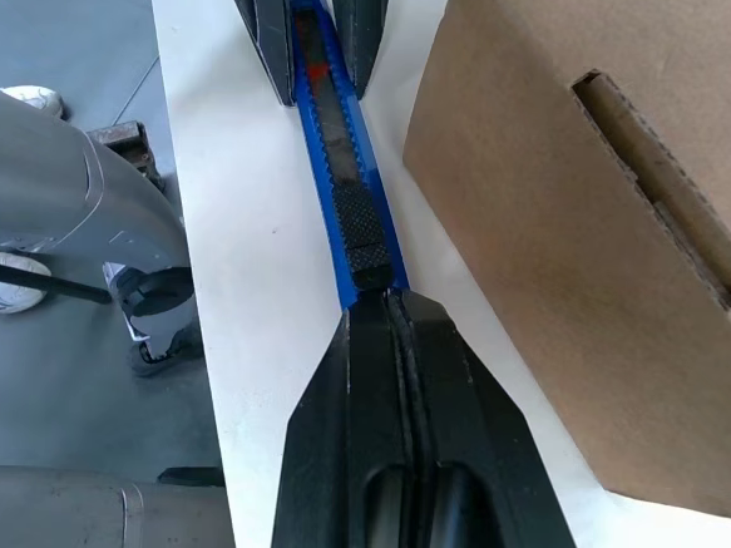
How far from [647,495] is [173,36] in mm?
182

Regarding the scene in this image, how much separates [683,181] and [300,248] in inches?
3.71

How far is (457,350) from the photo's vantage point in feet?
0.232

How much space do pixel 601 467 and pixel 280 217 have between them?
0.100m

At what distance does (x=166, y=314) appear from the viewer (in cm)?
55.2

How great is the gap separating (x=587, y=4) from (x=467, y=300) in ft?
0.239

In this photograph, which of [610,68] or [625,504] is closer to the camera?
[610,68]

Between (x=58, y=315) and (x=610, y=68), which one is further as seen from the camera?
(x=58, y=315)

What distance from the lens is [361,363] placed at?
0.227ft

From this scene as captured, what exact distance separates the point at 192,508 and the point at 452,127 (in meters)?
0.359

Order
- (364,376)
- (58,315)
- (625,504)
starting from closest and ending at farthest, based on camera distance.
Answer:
(364,376), (625,504), (58,315)

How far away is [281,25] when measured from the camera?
121 mm

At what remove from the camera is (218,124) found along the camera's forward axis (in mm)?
150

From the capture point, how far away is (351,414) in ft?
0.203

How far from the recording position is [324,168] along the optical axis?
129 millimetres

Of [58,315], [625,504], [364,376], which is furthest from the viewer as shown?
[58,315]

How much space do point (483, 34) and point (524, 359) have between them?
7.4 cm

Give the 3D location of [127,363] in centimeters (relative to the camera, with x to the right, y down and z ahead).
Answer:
(-36.0, 13.3, 74.2)

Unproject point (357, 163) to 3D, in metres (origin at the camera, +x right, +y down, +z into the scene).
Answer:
(-0.002, -0.029, 0.129)

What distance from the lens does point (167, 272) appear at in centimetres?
50.4

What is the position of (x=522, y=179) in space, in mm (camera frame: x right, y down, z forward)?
(27, -16, 86)

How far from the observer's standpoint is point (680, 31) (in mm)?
70
